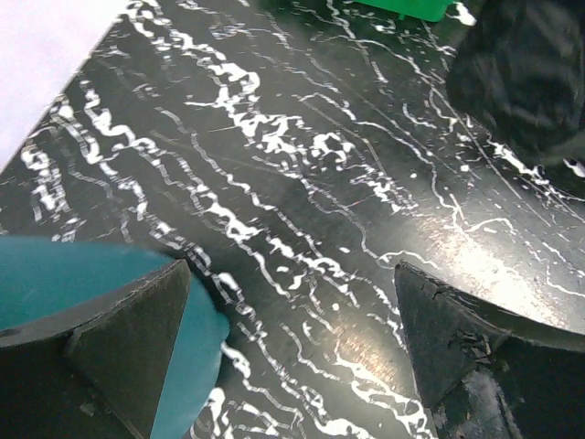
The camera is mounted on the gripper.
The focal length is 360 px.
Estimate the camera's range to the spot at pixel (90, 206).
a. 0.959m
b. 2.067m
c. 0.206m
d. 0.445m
d
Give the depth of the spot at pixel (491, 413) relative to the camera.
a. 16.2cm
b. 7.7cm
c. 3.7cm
b
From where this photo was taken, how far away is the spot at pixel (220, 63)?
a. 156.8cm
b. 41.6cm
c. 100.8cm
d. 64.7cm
b
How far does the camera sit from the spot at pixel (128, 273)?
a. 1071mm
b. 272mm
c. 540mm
b
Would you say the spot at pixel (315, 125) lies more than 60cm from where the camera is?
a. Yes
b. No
b
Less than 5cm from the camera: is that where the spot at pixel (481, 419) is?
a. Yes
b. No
b
